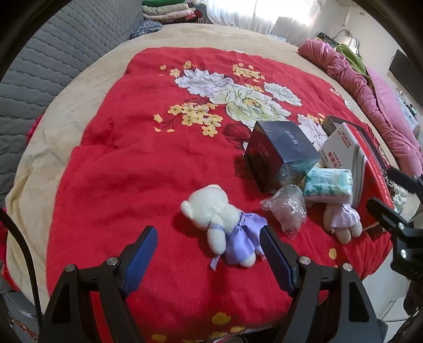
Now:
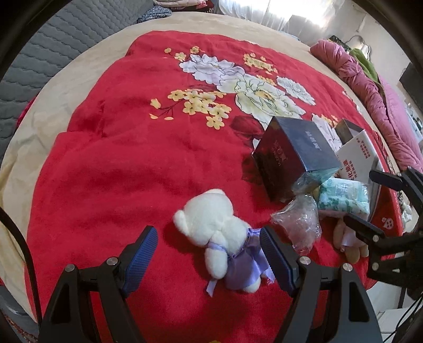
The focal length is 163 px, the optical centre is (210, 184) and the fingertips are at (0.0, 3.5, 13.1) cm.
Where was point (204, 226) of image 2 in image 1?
[205, 212]
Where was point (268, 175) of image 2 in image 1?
[257, 171]
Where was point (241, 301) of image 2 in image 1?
[240, 274]
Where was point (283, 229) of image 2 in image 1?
[272, 213]
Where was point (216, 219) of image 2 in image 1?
[214, 206]
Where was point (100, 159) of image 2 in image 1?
[115, 166]
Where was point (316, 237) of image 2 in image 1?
[302, 218]
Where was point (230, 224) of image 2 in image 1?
[225, 209]
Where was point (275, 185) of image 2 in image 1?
[263, 178]
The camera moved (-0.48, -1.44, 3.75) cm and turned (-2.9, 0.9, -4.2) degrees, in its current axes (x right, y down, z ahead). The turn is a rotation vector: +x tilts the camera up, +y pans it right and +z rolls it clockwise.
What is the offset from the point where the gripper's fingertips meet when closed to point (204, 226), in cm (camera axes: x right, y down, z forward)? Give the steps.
Match in image 1: (205, 212)
Lens distortion: small
Without the rotation = (205, 212) rotated by (2.9, -0.9, 4.2) degrees = (201, 203)
Shift in y = 203 - 226 = -23 px
Pixels from centre = 203 - 184 = 19 px
Depth = (focal length * move down - pixels from centre * move ahead) / shift = (163 * (-1.44) - 19 * 3.75) / (-23) = (-234.72 - 71.25) / (-23) = -305.97 / (-23) = 13.3 cm
Right of the camera ≈ -0.5 cm
Down from the camera ≈ 3.6 cm
From the fingertips = (right, down, depth) - fingertips = (-0.5, 3.6, 13.3) - (0.0, 3.5, 13.1) = (-0.5, 0.1, 0.2) cm
Between the fingers? yes
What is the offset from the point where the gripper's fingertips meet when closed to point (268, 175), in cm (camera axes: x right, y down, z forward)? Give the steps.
Match in image 1: (257, 171)
Lens distortion: too large to triangulate
Depth ≈ 18.3 cm
Right of the camera ≈ 6.9 cm
Down from the camera ≈ -1.1 cm
From the fingertips = (right, down, depth) - fingertips = (6.9, -1.1, 18.3) - (0.0, 3.5, 13.1) = (6.9, -4.6, 5.2) cm
Between the fingers? no
